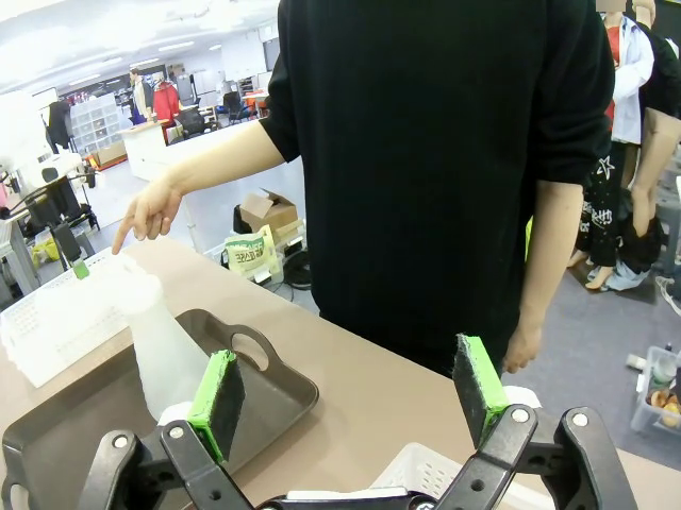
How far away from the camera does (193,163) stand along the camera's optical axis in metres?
0.539

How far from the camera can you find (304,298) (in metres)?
2.080

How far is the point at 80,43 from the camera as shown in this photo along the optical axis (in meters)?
3.711

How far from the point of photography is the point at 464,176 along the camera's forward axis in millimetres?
381

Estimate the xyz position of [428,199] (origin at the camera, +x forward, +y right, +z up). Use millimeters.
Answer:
(409, 94, 72)

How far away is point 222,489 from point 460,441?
345mm

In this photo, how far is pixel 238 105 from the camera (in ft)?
18.566

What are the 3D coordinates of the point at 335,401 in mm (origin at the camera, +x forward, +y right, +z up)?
(425, -7, -156)

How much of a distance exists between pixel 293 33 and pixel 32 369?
62.3 cm

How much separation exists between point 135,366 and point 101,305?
177mm

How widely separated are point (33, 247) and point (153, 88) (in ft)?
10.224

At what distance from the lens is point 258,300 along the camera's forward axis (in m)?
0.621

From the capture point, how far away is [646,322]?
4.887 feet

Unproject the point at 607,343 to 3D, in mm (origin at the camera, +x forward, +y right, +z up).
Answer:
(1452, 1220, -360)

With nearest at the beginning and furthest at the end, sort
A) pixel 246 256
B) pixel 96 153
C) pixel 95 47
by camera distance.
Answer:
pixel 246 256, pixel 95 47, pixel 96 153

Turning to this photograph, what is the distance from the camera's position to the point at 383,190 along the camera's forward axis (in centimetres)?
43.2

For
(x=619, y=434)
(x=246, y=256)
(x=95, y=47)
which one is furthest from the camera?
(x=95, y=47)

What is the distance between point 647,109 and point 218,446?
6.696 ft

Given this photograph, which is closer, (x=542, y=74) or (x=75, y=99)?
(x=542, y=74)

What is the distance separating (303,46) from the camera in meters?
0.422

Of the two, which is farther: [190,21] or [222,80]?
[222,80]

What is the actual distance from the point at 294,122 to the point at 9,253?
2.081m

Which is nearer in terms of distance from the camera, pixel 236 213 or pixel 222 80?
pixel 236 213
